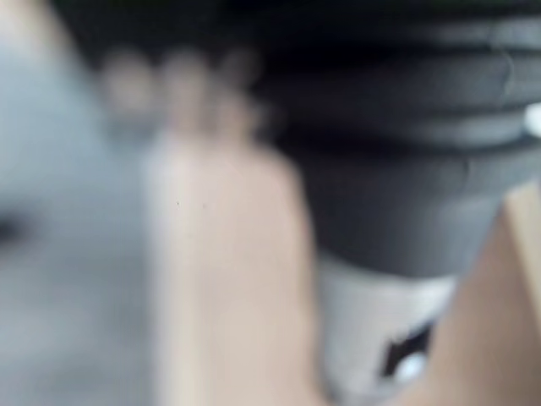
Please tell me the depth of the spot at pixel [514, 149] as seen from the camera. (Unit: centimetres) approximately 6.1 centimeters
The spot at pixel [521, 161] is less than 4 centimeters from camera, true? no
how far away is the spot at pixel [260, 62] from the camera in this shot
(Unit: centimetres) approximately 6.5 centimeters
